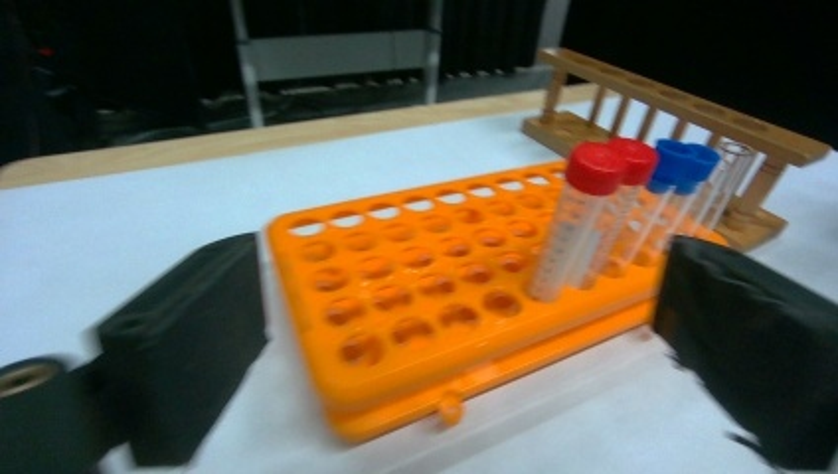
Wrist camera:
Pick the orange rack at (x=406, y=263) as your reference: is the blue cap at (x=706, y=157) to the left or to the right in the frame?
right
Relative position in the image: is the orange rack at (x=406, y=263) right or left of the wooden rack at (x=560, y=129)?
left
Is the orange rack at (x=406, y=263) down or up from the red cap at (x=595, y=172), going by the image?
down
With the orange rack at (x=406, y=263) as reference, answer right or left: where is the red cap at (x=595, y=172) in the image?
right
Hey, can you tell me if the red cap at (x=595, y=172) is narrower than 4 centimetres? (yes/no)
yes
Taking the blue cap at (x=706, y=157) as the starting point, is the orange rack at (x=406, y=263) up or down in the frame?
down
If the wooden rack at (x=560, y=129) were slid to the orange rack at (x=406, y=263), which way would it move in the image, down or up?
down
